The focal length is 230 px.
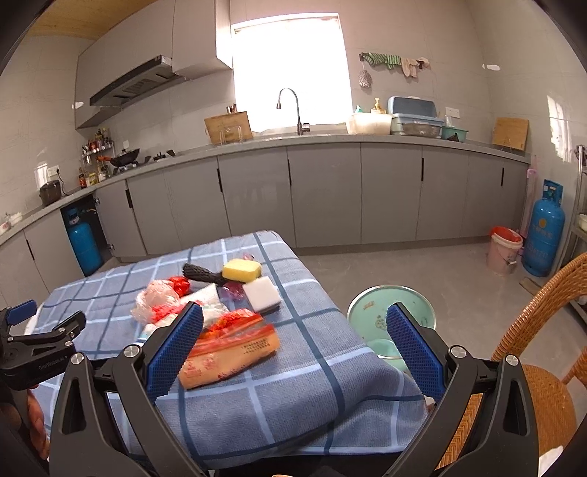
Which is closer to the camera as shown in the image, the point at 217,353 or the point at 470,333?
the point at 217,353

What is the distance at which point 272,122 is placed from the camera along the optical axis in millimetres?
1638

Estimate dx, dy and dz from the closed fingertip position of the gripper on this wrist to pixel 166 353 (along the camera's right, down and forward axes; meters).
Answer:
(-0.052, 0.008, -0.058)

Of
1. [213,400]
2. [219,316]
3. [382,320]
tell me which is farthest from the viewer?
[382,320]

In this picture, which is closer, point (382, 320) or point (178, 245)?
point (382, 320)

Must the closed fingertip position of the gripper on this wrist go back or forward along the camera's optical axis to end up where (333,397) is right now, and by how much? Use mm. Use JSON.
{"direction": "forward", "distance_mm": 112}

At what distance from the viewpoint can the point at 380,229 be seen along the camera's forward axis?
139.8 centimetres

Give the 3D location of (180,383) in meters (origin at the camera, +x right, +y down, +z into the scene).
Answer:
(-0.166, 0.208, 0.252)

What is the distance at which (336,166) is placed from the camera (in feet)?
4.08

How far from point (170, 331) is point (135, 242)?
193.8cm

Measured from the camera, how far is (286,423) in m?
0.22

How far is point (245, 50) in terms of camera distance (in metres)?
1.36

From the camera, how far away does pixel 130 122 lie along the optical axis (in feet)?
5.29

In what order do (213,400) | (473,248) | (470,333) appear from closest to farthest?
1. (213,400)
2. (470,333)
3. (473,248)

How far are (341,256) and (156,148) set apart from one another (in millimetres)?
1914

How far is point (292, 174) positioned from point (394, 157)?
2.022 feet

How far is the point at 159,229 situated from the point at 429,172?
75.77 inches

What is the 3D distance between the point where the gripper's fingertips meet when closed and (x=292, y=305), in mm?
290

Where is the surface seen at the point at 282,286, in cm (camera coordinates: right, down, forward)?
(-2.5, 9.3, 46.3)

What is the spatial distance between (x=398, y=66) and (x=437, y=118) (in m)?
0.63

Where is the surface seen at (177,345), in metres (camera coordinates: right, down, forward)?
(-0.051, 0.046, 0.081)

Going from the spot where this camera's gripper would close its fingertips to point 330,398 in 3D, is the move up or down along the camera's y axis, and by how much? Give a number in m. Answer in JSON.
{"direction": "down", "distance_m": 0.168}

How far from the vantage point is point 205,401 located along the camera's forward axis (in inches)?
8.96

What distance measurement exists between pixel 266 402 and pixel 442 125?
1.69 m

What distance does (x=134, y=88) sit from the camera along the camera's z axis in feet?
4.25

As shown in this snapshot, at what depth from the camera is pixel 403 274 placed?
4.063 feet

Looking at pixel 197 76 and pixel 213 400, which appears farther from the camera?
pixel 197 76
